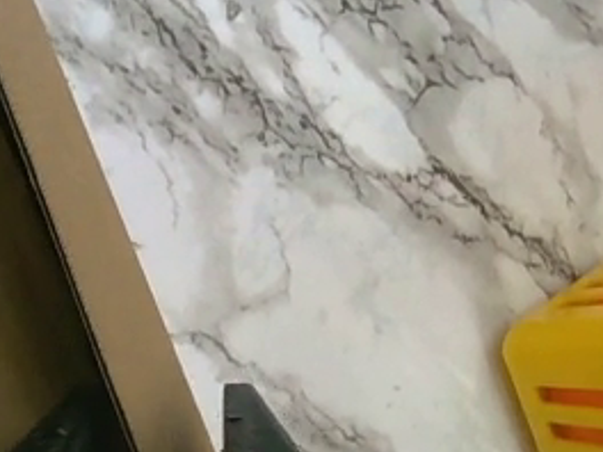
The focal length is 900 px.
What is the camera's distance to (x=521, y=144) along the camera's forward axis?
1.129ft

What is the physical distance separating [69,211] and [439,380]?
20.7 cm

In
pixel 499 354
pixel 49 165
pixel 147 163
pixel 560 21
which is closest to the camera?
pixel 49 165

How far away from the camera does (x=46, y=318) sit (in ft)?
0.466

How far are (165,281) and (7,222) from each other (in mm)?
122

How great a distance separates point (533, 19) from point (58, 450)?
29.1cm

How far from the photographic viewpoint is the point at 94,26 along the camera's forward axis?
0.254 metres

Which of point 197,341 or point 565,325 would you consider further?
point 565,325

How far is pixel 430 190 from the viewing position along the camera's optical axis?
31.8cm

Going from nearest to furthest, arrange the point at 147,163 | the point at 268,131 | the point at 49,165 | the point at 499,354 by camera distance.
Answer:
the point at 49,165 < the point at 147,163 < the point at 268,131 < the point at 499,354

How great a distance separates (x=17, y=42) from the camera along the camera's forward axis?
0.130m

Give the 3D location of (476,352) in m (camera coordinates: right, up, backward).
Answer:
(0.061, -0.045, -0.324)

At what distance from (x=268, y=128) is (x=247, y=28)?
0.032 meters

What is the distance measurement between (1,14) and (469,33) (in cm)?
23.5

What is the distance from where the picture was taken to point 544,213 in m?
0.348

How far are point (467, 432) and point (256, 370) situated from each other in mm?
89

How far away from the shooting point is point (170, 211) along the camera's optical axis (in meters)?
0.263

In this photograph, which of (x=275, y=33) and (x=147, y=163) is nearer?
(x=147, y=163)

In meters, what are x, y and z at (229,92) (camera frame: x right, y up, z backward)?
(-0.022, 0.041, -0.277)

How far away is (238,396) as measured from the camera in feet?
0.438

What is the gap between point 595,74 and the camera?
0.369 meters

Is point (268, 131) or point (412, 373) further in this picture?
point (412, 373)

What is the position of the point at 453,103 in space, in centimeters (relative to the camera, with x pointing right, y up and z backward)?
(5.3, 4.3, -32.8)
